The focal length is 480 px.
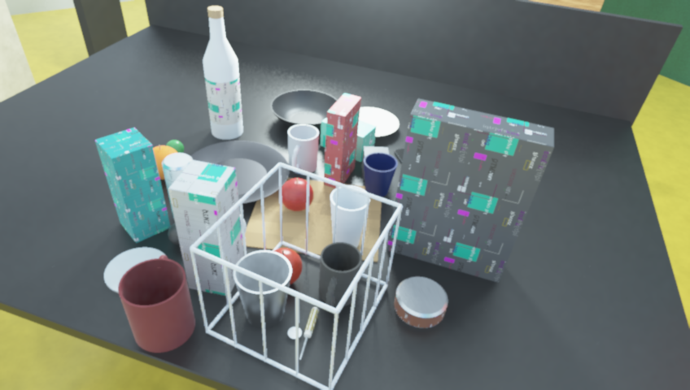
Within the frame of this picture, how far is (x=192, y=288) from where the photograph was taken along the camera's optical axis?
0.809m

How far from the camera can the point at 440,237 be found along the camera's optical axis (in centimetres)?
84.8

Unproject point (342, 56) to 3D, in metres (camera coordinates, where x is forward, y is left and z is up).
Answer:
(1.545, 0.007, 0.447)

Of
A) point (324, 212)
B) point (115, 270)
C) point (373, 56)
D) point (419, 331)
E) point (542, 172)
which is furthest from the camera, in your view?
point (373, 56)

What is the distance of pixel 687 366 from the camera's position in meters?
0.757

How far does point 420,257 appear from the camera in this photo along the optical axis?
893 mm

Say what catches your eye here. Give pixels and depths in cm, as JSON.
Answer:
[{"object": "cup", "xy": [348, 218], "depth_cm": 83.3}, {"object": "box", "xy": [466, 187], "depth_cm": 76.8}, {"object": "mug", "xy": [303, 148], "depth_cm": 103.4}]

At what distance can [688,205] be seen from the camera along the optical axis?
2154mm

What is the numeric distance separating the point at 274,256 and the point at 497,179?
14.40 inches

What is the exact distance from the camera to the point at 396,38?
57.28 inches

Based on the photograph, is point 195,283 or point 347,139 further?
point 347,139

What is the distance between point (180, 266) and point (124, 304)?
8.8 centimetres

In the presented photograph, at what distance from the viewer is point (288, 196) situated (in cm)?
93.7

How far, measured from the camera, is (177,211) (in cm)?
69.8

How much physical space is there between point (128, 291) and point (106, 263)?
0.556 ft

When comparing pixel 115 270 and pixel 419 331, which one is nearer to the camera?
pixel 419 331

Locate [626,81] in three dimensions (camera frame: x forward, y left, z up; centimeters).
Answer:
(132.2, -77.8, 31.3)

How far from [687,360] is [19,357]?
1.612 metres
